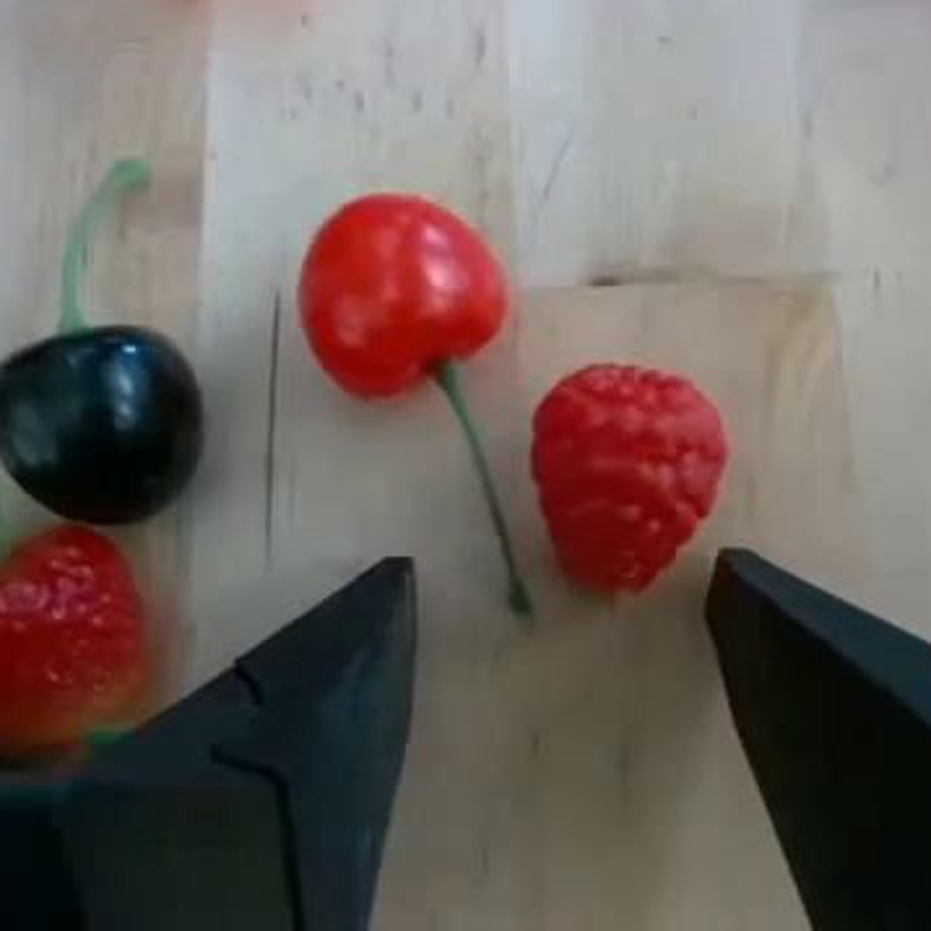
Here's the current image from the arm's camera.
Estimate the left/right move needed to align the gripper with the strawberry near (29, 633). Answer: 66 mm left
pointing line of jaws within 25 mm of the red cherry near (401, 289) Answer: no
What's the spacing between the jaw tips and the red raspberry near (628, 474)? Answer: ~22 mm
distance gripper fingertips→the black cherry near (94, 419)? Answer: ~64 mm
